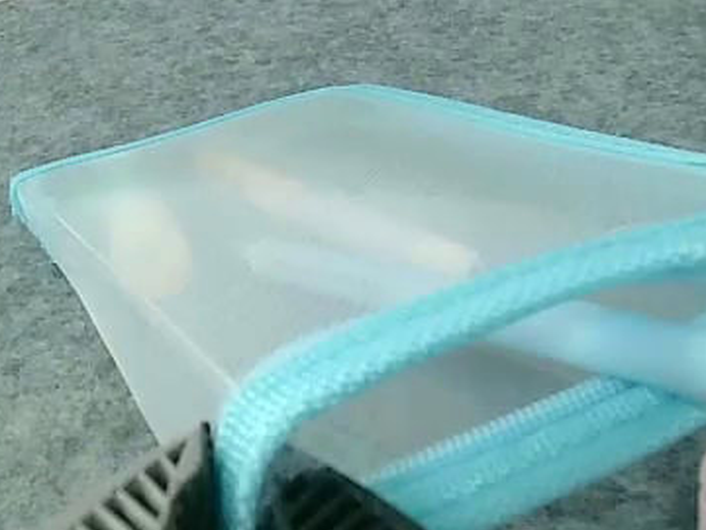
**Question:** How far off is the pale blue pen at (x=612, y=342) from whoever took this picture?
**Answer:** roughly 0.134 m

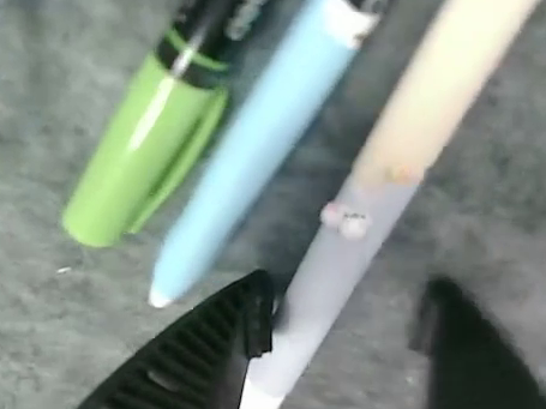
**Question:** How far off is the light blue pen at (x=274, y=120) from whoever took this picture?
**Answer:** roughly 0.091 m

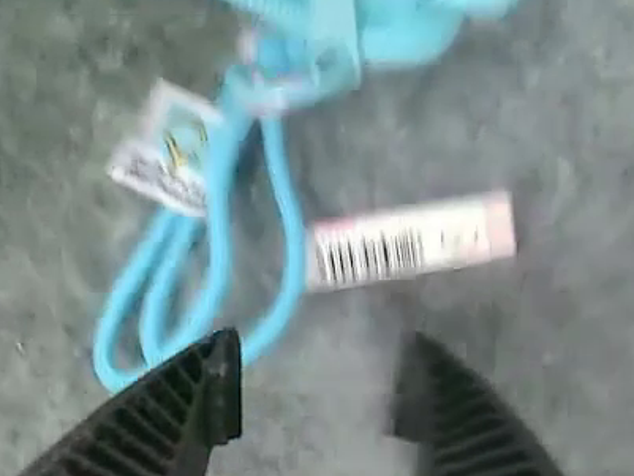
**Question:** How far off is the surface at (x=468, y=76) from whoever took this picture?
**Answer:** roughly 0.200 m

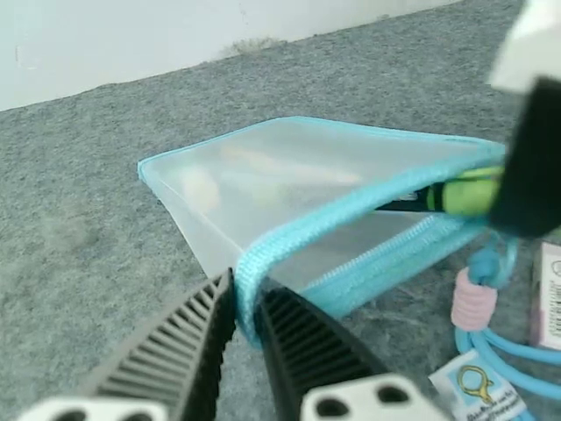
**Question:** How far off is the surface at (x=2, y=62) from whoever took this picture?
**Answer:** roughly 0.364 m

